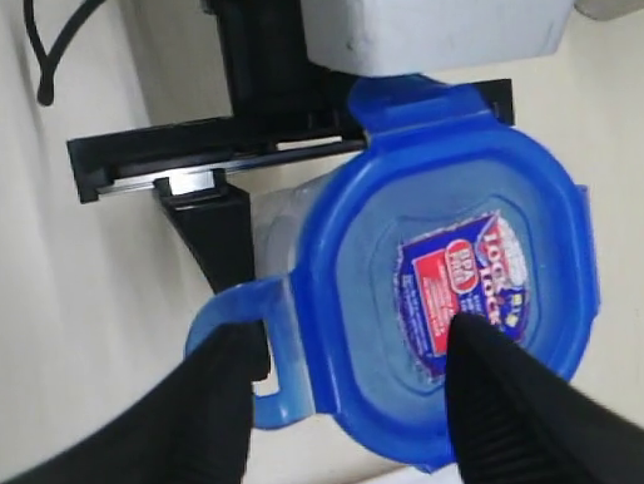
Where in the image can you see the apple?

not visible

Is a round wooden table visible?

no

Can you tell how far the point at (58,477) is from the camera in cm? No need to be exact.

roughly 7 centimeters

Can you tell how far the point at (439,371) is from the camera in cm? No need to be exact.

roughly 16 centimeters

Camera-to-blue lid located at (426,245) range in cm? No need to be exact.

roughly 16 centimeters

